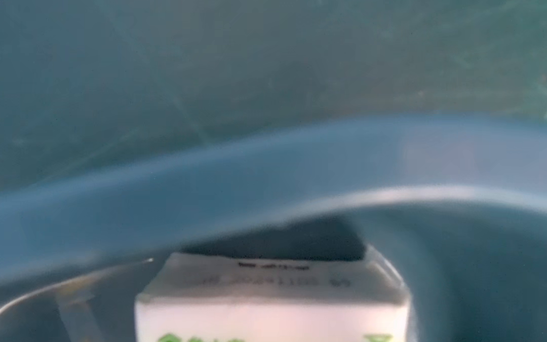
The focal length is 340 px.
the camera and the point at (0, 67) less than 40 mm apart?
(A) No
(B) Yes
A
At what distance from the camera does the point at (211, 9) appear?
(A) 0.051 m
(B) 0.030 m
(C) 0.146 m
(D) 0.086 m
D
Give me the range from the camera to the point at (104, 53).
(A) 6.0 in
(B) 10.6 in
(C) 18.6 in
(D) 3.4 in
D
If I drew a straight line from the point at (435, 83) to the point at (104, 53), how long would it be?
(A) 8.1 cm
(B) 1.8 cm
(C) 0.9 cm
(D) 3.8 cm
A
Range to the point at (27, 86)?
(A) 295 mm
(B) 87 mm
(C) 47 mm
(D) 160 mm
B
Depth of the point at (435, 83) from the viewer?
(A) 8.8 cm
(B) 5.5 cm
A
